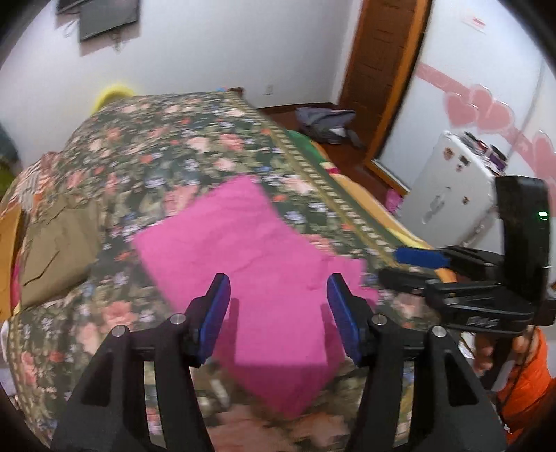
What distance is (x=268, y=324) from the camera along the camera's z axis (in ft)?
0.526

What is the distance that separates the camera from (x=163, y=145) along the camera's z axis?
1.136 ft

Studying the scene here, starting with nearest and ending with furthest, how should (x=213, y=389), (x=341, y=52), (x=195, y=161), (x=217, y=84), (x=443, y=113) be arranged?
1. (x=213, y=389)
2. (x=195, y=161)
3. (x=443, y=113)
4. (x=217, y=84)
5. (x=341, y=52)

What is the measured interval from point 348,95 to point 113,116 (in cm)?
215.1

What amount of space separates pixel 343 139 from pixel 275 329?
161.0 cm

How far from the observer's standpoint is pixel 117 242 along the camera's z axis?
25.4cm

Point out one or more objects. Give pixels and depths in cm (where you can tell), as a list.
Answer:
- white suitcase (451, 184): 63.9 cm
- floral bedspread (166, 145): 34.6 cm
- pink pants (249, 250)

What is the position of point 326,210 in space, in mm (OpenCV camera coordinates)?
(82, -24, 364)

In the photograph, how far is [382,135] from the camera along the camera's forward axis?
1159mm

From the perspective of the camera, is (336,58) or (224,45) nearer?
(224,45)

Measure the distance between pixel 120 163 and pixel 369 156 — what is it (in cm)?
142.3

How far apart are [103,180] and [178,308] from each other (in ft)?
1.260

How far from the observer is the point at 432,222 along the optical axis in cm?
77.6

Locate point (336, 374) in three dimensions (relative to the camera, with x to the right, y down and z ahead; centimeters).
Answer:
(4.6, 12.1, 13.6)

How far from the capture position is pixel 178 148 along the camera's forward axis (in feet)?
1.146

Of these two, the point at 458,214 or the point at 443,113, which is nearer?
the point at 458,214

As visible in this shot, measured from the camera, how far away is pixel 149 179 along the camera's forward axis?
0.314m

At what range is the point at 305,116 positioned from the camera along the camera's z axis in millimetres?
1409
